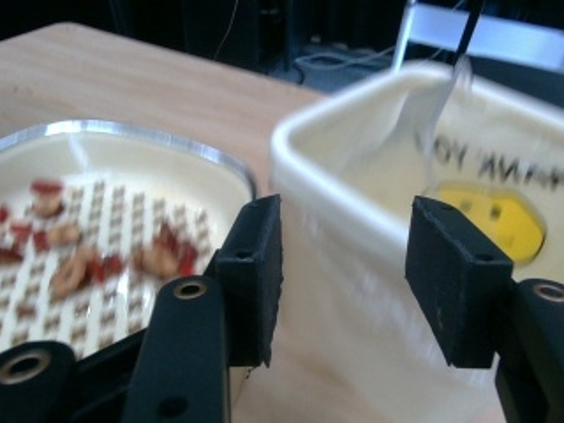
Is point (386, 402) less than 50 cm from the camera? True or false?
True.
For the log: distance between the cream bin located at (552, 212) and point (494, 335)?
Approximately 20.8 cm.
Which has the larger distance to the camera, point (552, 134) or point (494, 335)?
Point (552, 134) sits farther back.
